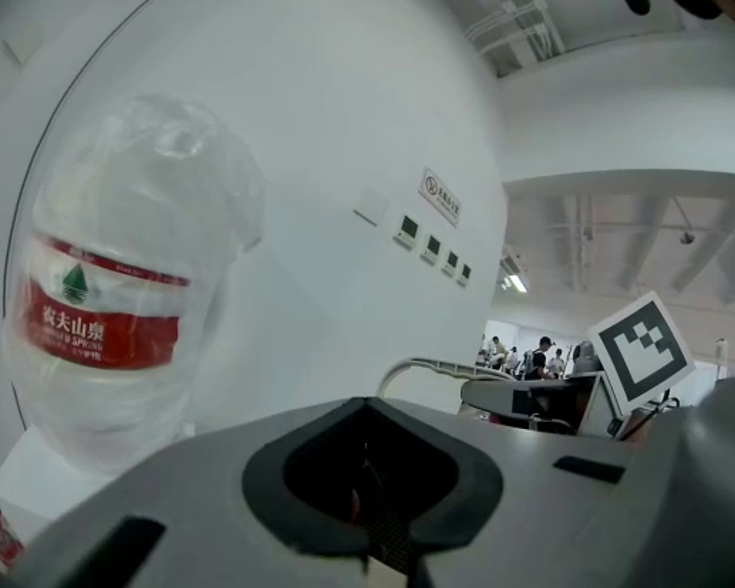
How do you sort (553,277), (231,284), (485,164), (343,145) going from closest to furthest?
(231,284)
(343,145)
(485,164)
(553,277)

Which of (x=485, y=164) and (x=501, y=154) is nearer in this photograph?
(x=485, y=164)

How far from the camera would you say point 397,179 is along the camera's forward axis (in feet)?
1.99

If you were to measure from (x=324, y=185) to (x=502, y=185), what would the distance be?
3.900ft

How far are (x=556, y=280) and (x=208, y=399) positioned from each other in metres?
6.32

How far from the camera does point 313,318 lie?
50.2cm

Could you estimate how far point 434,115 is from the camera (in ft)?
2.25

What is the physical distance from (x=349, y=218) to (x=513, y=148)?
1364 millimetres

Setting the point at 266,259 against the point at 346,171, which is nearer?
the point at 266,259

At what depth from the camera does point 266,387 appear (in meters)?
0.45

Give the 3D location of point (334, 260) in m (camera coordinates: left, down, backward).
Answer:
(0.080, -0.082, -0.517)

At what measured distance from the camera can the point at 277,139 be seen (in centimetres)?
39.3

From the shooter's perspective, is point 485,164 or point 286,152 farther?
point 485,164

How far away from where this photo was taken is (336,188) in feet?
1.62

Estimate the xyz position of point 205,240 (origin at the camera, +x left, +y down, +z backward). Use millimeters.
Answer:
(165, -55, -185)

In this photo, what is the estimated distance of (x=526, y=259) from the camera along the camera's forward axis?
13.328 ft

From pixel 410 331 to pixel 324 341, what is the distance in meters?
0.32

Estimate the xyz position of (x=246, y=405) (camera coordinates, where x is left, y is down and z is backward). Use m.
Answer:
(0.275, 0.256, -0.419)

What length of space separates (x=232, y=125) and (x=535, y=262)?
5421 mm

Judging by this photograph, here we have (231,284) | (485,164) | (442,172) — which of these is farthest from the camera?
(485,164)

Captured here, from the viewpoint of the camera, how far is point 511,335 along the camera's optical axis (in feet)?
17.86

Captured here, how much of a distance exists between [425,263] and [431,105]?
64.3 centimetres

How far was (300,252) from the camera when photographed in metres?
0.46
